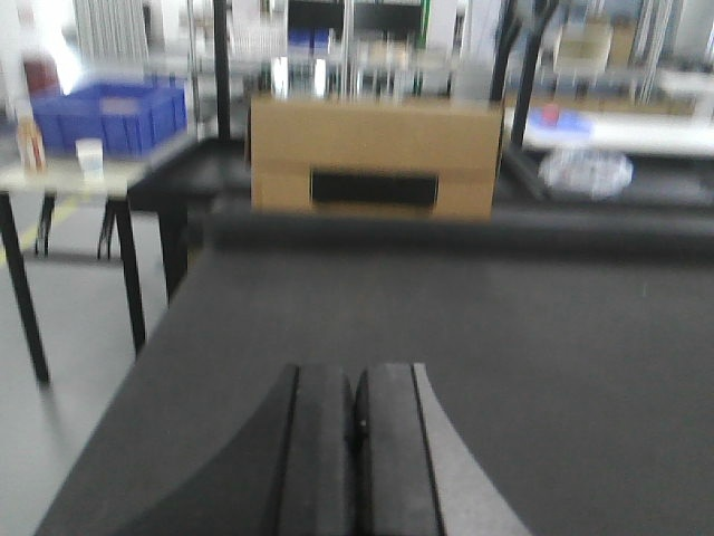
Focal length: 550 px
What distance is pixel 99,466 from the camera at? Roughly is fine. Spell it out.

five hundred sixty-eight millimetres

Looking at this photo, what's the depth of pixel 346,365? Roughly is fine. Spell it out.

seven hundred three millimetres

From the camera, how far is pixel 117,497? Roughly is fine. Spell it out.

five hundred thirty-four millimetres

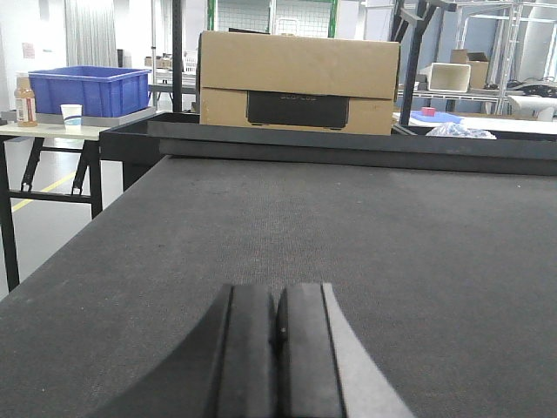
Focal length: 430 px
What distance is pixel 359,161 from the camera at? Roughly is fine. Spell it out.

one thousand three millimetres

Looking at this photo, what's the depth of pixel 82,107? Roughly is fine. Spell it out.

one thousand five hundred twenty-six millimetres

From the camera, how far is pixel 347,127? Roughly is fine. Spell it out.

one thousand one millimetres

